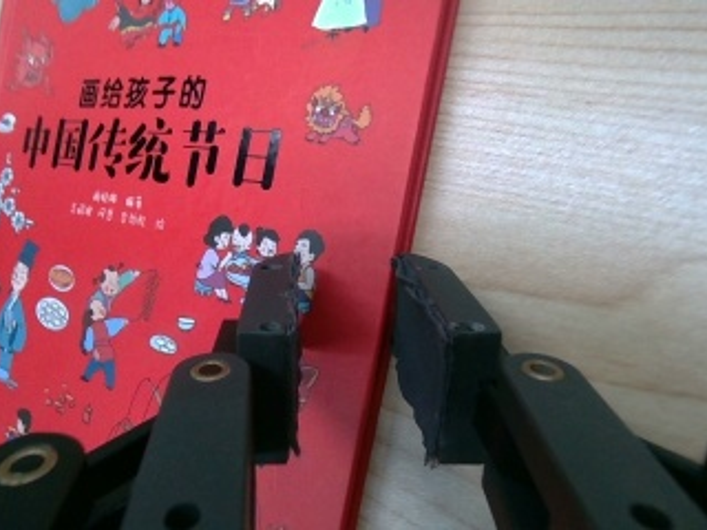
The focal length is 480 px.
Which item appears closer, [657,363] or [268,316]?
[268,316]

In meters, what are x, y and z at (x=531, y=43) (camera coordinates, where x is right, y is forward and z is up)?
(0.038, 0.107, 0.048)

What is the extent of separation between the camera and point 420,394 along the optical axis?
0.080 metres

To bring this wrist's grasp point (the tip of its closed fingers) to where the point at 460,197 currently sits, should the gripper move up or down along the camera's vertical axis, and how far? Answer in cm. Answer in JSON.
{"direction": "up", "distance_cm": 2.2}

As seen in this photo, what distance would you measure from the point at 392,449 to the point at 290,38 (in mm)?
95

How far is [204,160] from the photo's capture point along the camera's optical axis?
0.115 metres

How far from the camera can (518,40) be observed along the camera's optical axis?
10.9cm

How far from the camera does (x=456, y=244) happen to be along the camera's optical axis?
0.364 ft

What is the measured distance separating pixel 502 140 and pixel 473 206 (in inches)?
0.61

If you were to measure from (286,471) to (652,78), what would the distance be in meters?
0.107

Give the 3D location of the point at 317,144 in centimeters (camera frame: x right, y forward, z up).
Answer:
(-0.8, 10.0, 2.5)

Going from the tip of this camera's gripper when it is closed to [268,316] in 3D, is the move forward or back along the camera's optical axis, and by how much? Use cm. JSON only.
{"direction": "back", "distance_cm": 4.2}

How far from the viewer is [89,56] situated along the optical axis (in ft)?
0.499

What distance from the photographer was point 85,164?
0.146 meters

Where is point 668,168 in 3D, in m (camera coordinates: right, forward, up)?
(0.059, 0.096, 0.018)

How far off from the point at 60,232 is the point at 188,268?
2.76 inches

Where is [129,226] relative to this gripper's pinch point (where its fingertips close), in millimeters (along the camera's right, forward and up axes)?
(-61, 17, 17)

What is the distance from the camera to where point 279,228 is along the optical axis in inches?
4.03

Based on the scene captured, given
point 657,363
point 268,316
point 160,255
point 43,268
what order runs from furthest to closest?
point 43,268, point 160,255, point 657,363, point 268,316

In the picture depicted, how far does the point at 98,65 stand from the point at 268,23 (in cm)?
7.1

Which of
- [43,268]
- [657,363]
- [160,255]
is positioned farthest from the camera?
[43,268]

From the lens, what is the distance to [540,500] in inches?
2.50

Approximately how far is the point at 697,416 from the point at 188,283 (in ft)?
0.349

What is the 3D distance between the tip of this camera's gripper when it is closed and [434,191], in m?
0.031

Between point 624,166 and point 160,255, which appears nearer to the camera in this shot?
point 624,166

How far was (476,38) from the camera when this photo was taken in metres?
0.112
